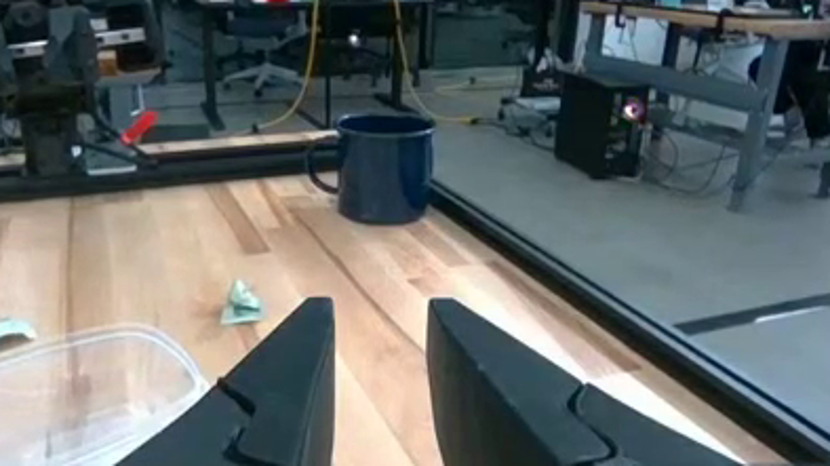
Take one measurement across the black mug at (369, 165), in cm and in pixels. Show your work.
Physical size ≈ 10.9 cm
Opposite edges: (366, 221), (372, 114)
Apparent size = sqrt((372 - 366)^2 + (221 - 114)^2) = 107 px
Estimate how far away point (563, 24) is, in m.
3.890
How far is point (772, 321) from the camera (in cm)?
205.0
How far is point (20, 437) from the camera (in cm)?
36.5
